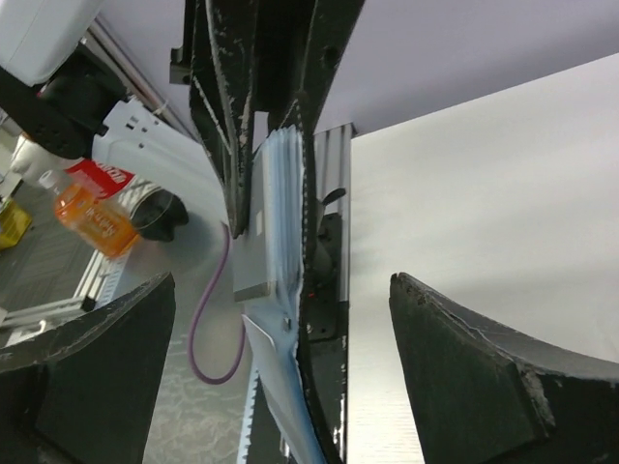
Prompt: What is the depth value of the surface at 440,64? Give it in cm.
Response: about 66.2 cm

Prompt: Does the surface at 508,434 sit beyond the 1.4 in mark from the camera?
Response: yes

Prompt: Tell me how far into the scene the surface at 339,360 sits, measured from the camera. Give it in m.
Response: about 0.487 m

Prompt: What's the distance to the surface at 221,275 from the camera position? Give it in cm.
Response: about 66.1 cm

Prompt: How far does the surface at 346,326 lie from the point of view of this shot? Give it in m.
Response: about 0.514 m

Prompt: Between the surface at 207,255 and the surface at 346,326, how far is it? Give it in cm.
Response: about 30.3 cm

